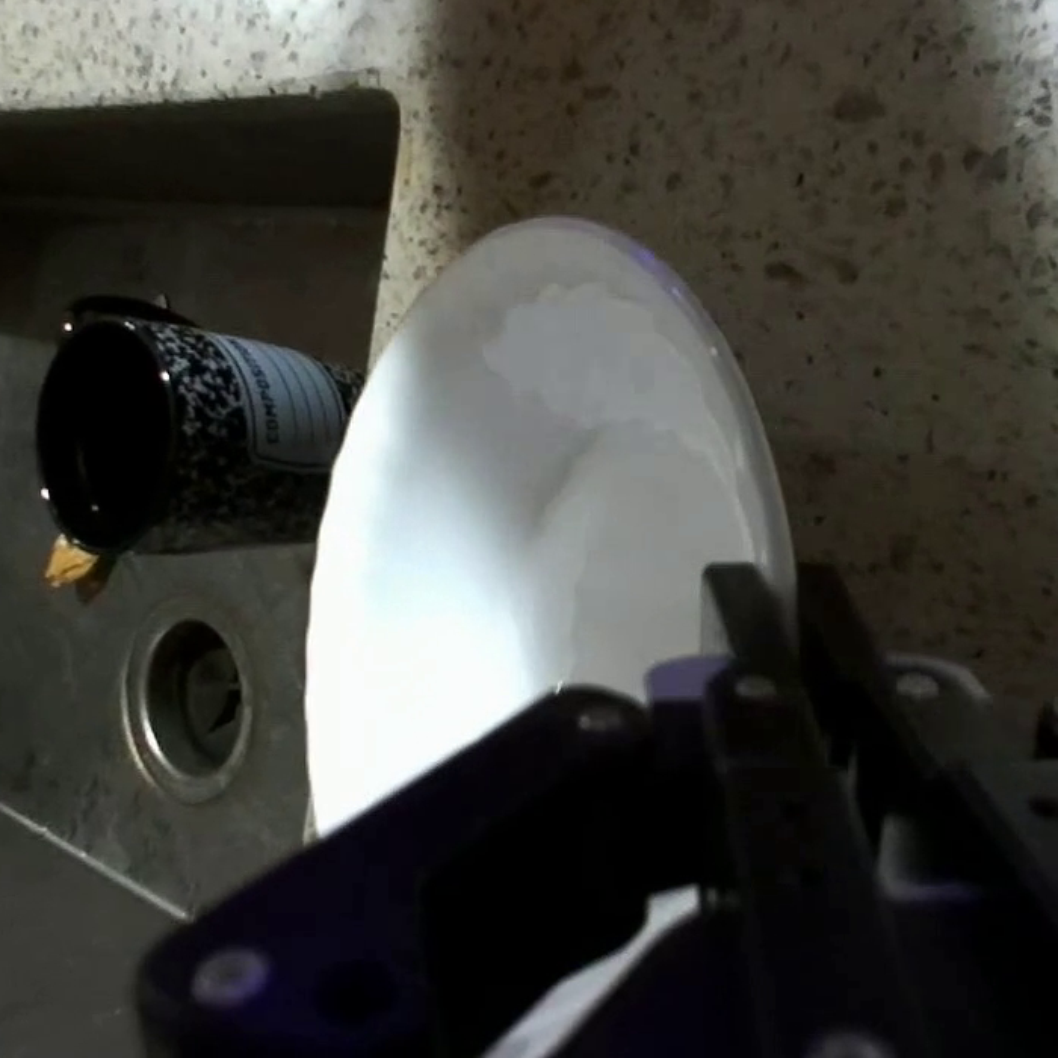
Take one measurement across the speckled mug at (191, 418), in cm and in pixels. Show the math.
Physical size ≈ 8.3 cm
Edge pixels: (152, 552), (217, 332)
Apparent size = √((217 − 152)² + (552 − 332)²) = 229 px
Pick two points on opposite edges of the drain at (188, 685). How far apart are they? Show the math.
Physical size ≈ 10.4 cm
Edge pixels: (188, 609), (188, 801)
Apparent size = 801 − 609 = 192 px
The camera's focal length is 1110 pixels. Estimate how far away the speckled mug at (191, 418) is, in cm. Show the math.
Distance from the camera = focal length × physical size / apparent size = 1110 × 8.3 / 229 = 40.2 cm
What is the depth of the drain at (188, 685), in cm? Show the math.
Distance from the camera = focal length × physical size / apparent size = 1110 × 10.4 / 192 = 60.1 cm
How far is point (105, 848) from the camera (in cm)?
64.2
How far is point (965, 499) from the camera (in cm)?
23.0
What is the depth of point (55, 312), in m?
0.676
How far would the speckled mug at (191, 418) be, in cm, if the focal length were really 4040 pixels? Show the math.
Distance from the camera = focal length × physical size / apparent size = 4040 × 8.3 / 229 = 146.4 cm
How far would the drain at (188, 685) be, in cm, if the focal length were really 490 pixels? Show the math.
Distance from the camera = focal length × physical size / apparent size = 490 × 10.4 / 192 = 26.5 cm
